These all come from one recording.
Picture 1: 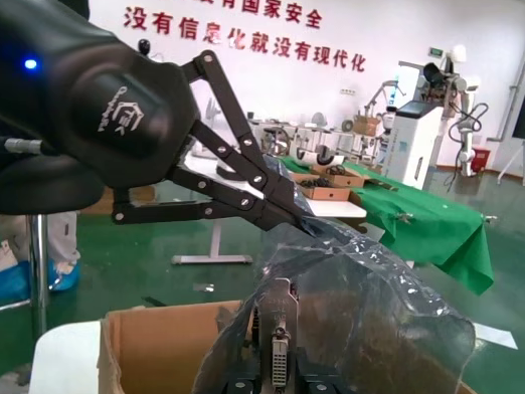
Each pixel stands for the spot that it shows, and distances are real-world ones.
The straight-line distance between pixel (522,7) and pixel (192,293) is 8.98 metres.
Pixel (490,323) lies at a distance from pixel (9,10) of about 2.75 metres.
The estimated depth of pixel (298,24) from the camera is 6.70 metres.
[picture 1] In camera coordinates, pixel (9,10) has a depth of 0.19 metres.
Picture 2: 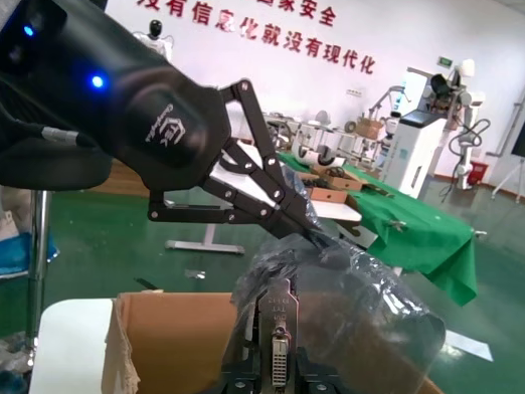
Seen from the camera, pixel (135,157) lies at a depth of 0.25 metres.
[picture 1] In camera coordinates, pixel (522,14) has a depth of 7.92 metres.
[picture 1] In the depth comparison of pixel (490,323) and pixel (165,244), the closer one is pixel (490,323).
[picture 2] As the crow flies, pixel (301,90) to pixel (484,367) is 5.72 metres.
